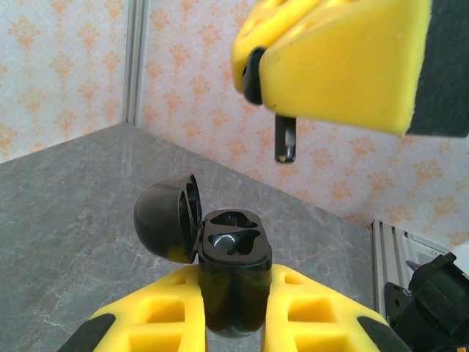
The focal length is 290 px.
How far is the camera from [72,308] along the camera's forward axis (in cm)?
34.8

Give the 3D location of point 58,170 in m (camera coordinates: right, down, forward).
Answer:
(-0.339, -0.012, 0.564)

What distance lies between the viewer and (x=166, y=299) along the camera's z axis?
6.9 centimetres

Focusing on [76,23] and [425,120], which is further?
[76,23]

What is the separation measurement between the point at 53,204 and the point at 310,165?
0.551 meters

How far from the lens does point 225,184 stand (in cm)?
66.8

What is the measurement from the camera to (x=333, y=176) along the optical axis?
0.699m

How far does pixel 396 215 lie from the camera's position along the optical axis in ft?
2.219

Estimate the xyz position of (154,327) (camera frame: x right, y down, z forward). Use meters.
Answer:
(-0.016, 0.031, 0.059)

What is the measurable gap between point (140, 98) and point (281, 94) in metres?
0.827

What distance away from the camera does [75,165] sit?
1.940 ft

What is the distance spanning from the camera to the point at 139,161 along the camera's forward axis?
26.07 inches

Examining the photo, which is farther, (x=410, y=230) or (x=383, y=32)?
(x=410, y=230)

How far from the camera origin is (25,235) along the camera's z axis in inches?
16.44

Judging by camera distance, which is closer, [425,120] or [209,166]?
[425,120]

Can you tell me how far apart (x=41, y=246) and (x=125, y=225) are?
12.2 centimetres

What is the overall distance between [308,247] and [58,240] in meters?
0.428
